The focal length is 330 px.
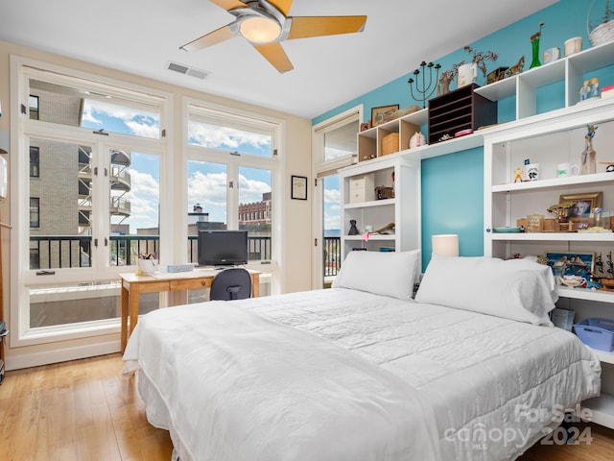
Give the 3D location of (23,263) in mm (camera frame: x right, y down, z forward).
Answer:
(-2611, 305, 3055)

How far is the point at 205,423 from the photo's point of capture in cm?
110

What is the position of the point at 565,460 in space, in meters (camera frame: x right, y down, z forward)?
(1.32, 1.17, 1.69)

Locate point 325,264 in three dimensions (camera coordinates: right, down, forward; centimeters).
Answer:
(28, 51, 499)

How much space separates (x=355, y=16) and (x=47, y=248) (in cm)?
333

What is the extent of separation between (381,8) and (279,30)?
847 millimetres

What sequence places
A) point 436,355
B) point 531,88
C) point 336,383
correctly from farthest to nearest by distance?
point 531,88 > point 436,355 > point 336,383

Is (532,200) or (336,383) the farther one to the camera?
(532,200)

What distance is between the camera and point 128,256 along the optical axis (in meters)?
3.55

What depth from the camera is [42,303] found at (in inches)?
127

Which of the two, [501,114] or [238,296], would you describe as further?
[238,296]

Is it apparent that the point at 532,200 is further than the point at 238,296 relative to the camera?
No

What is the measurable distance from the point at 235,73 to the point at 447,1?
203 centimetres

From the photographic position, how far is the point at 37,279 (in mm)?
3080

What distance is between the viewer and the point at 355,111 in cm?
408

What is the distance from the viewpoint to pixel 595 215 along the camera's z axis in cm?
207

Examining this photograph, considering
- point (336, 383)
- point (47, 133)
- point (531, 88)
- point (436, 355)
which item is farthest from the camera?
point (47, 133)

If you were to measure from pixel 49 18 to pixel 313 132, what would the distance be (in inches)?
119

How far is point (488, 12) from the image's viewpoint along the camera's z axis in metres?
2.45

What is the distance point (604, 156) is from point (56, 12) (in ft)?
13.0

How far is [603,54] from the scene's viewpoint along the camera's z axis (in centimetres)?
201

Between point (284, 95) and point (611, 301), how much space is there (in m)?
3.49

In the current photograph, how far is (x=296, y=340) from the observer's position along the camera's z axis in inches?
60.8
